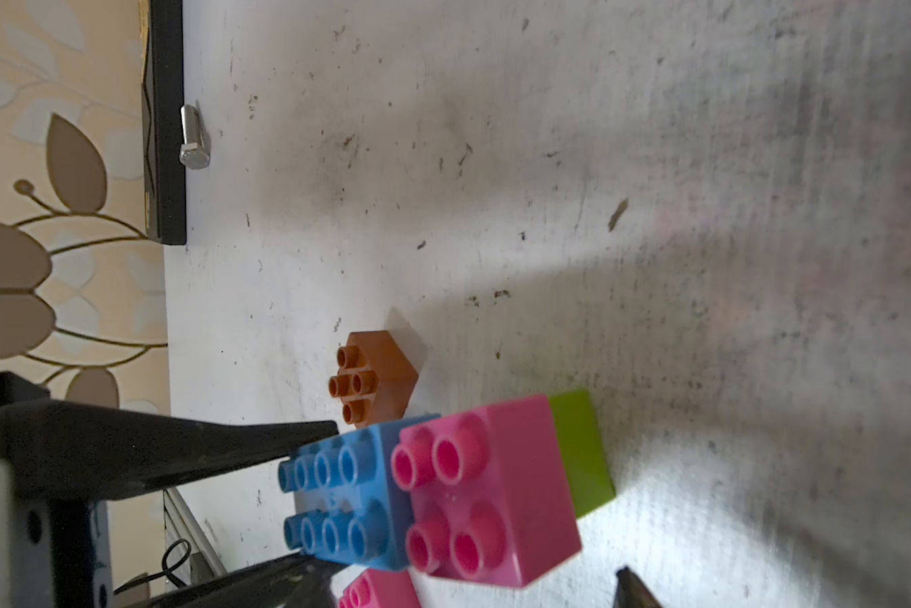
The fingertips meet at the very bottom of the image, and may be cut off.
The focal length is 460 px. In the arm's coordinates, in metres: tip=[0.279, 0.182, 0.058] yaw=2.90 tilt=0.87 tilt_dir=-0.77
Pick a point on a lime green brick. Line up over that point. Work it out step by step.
Lime green brick: at (582, 452)
Where the gripper would land: (608, 522)
Offset right in the picture ≈ -0.003 m
Offset up in the picture ≈ 0.021 m
Picture right, in the arm's axes = (cos(yaw), sin(yaw)) = (cos(2.90), sin(2.90)) = (-0.971, 0.239)
Picture up, in the arm's axes = (-sin(yaw), cos(yaw)) = (-0.239, -0.971)
Move = offset right × picture right + offset up × picture up = -0.003 × (-0.971, 0.239) + 0.021 × (-0.239, -0.971) = (-0.002, -0.021) m
Target = tip + move = (0.279, 0.182) + (-0.002, -0.021) = (0.277, 0.161) m
Length of the move = √((-0.002)² + (-0.021)²) = 0.021 m
Lined up before moving (within 0.02 m)? 0.021 ≥ 0.02, so no
